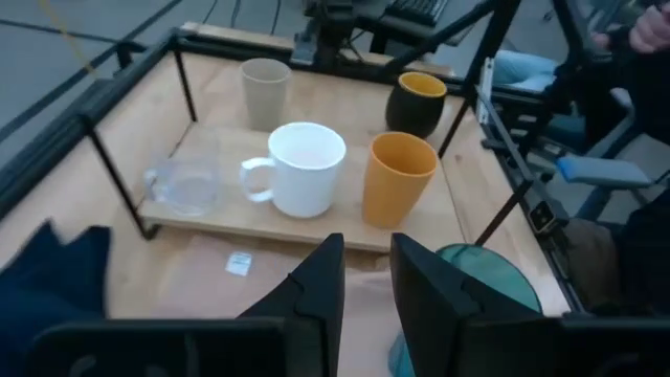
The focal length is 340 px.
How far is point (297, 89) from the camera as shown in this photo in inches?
29.71

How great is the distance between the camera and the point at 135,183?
1.585 ft

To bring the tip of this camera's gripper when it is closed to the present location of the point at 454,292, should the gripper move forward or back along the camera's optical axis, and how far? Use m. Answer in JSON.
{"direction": "back", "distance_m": 0.043}

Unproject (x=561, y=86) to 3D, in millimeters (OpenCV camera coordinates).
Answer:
(578, -271, 865)

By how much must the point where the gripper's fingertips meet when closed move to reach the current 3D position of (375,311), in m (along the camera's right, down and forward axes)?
(0.033, 0.119, 0.278)

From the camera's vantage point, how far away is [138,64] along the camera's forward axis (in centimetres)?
68.2

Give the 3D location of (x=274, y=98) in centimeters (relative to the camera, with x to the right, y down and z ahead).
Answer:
(-10.4, -15.3, 56.0)

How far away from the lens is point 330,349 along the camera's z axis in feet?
0.219

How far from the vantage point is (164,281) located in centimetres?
38.6

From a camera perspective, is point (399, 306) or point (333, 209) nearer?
point (399, 306)

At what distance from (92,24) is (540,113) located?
3.119m

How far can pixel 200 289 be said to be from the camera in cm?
38.3

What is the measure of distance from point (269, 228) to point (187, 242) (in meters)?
0.112

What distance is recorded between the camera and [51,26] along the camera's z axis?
8.135 feet

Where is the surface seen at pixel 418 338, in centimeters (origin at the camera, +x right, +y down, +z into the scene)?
(1.9, 3.5, 8.0)

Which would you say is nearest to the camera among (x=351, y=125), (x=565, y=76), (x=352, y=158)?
(x=352, y=158)

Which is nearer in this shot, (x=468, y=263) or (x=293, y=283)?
(x=293, y=283)

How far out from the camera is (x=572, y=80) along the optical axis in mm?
846

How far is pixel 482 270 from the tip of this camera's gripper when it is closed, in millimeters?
205

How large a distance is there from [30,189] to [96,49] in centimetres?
243.7

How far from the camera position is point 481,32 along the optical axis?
0.769 meters

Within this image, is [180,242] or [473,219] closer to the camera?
[180,242]

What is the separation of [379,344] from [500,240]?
0.865 feet

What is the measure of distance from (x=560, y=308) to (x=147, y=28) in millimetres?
3204

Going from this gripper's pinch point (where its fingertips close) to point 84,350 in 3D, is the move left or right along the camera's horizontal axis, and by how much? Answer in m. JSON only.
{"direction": "left", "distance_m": 0.037}

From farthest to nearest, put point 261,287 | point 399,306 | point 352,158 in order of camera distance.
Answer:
point 352,158, point 261,287, point 399,306

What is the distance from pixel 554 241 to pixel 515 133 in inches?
20.57
